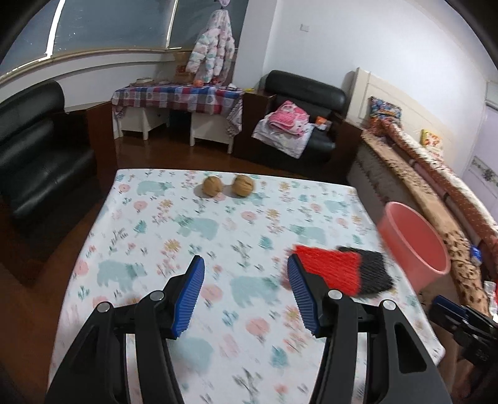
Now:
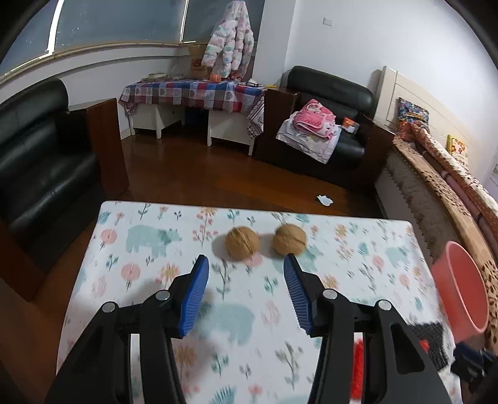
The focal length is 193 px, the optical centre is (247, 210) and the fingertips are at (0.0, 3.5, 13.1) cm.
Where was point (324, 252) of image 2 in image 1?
[270, 196]
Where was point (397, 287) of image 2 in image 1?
[333, 224]
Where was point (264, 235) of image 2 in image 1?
[227, 185]
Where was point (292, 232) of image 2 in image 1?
[243, 178]
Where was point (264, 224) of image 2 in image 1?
[227, 179]
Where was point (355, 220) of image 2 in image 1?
[297, 180]
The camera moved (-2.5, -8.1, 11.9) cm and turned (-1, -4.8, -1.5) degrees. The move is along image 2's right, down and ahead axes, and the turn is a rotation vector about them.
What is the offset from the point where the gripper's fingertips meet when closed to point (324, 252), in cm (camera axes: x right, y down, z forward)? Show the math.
Match in image 1: (270, 196)
Lens distortion: small
With the camera's turn undone = (270, 196) rotated by (1, 4.8, 1.5) degrees = (287, 193)
Shift in y = 193 − 252 = -59 px
Pixels from centre = 193 − 210 = -17 px
Depth = (focal length × move down − pixels from centre × move ahead) ÷ shift = (193 × (-8.1) − (-17) × 11.9) ÷ (-59) = (-1563.3 − (-202.3)) ÷ (-59) = -1361 ÷ (-59) = 23.1 cm
Right of the camera ≈ 10.0 cm
Down from the camera ≈ 5.4 cm
From the fingertips = (right, down, depth) − fingertips = (10.0, 5.4, 23.1) − (0.0, 3.5, 13.1) = (10.0, 1.9, 10.0) cm
Is that point where the fingertips would close? no
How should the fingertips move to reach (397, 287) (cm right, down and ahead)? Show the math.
Match in image 1: (333, 224)
Lens distortion: too large to triangulate
Depth by eye ≈ 18.8 cm
Right of the camera ≈ 20.6 cm
Down from the camera ≈ 10.6 cm
From the fingertips = (right, down, depth) − fingertips = (20.6, 10.6, 18.8) − (0.0, 3.5, 13.1) = (20.6, 7.1, 5.7) cm
Is that point where the fingertips would close? no
